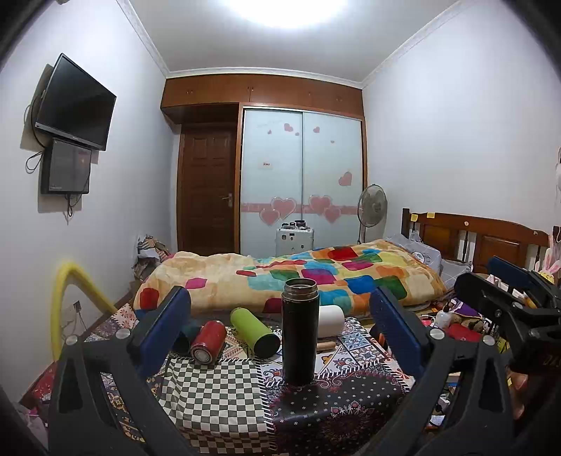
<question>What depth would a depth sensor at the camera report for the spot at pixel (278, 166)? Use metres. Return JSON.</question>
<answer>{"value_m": 2.36}</answer>
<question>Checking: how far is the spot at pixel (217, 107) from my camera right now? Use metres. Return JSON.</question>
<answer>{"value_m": 2.27}</answer>
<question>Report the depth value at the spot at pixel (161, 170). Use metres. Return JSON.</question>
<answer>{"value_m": 2.38}</answer>
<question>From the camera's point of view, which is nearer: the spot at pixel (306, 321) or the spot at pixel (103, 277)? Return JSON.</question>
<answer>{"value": "spot at pixel (306, 321)"}</answer>
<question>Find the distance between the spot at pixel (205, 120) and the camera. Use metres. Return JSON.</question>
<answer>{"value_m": 2.66}</answer>
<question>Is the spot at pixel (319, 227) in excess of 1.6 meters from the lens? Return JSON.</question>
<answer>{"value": true}</answer>
